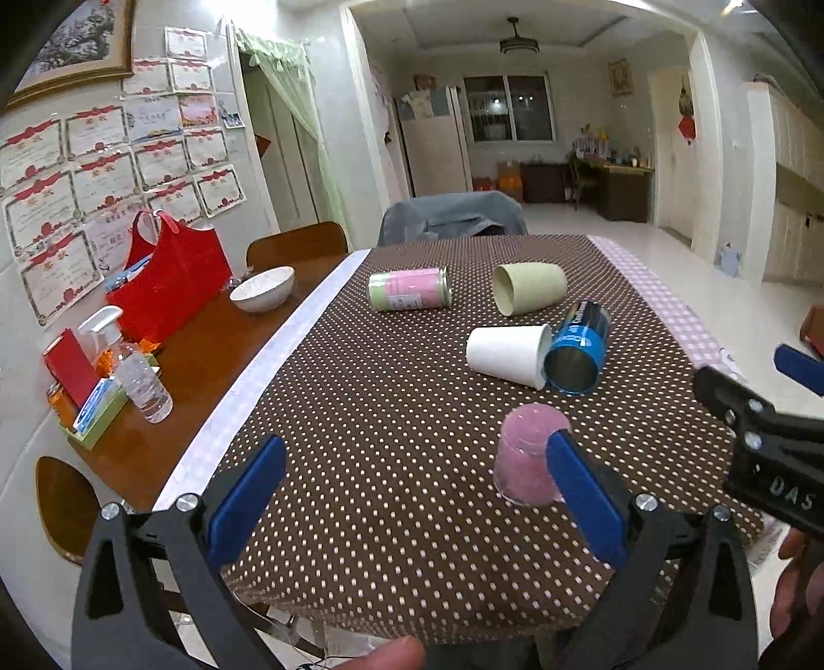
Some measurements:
If this photo were turned upside down, which would then appear lower in it: the pink cup near (531, 459) or the pink-and-green cup near (410, 289)?
the pink-and-green cup
If the pink cup near (531, 459) and the pink-and-green cup near (410, 289) swapped places, would the pink cup near (531, 459) end up farther from the camera than it is now?
yes
If the camera were focused on the pink-and-green cup near (410, 289), would switching to the pink cup near (531, 459) mean focusing farther away?
no
